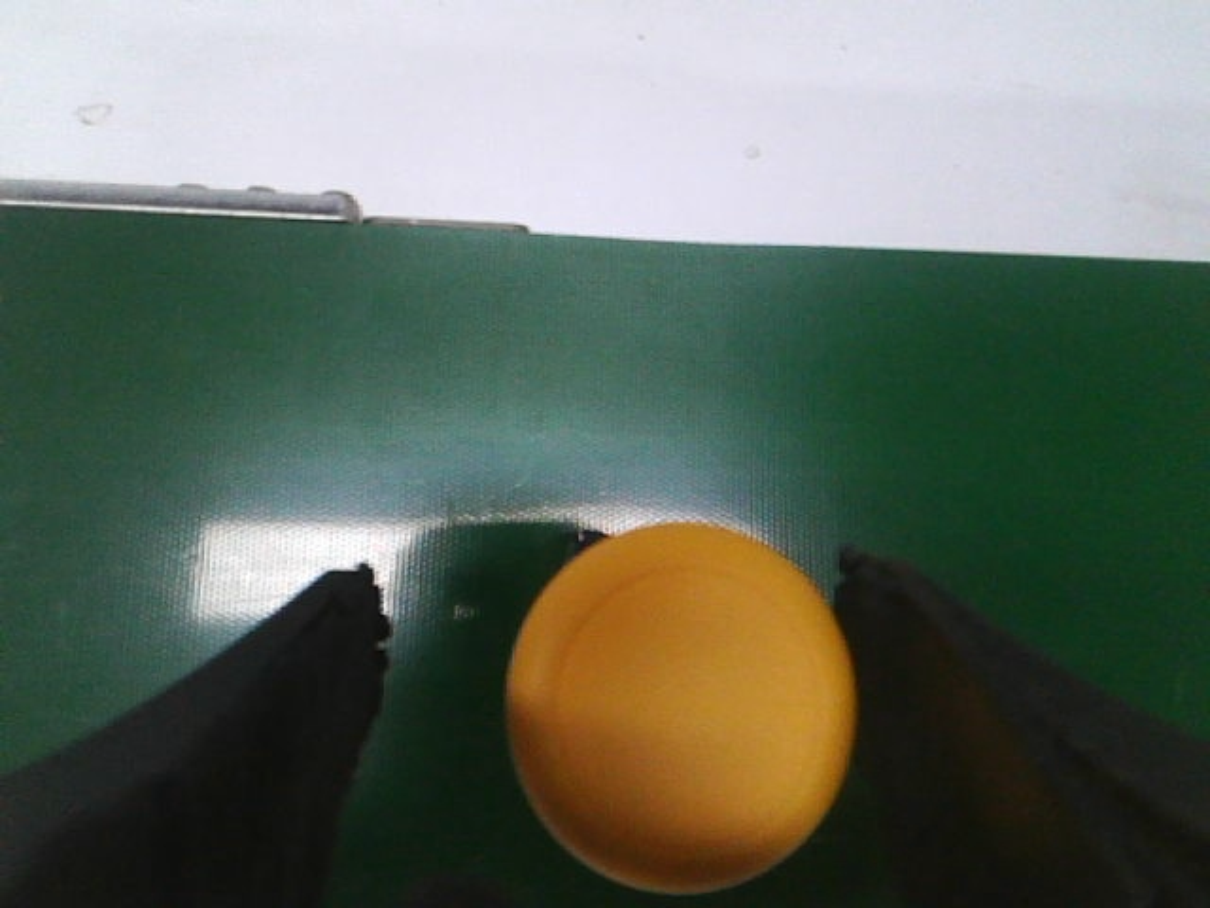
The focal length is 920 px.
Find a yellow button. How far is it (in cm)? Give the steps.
Location: (683, 698)
Endpoints: (507, 708), (855, 708)
Size in the image = 855 − 507 = 348 px
True size ≈ 3.8 cm
Distance from the camera = focal length × true size / size in the image = 920 × 3.8 / 348 = 10.0 cm
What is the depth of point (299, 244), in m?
0.181
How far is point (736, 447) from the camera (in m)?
0.181
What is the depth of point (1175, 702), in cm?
17.9
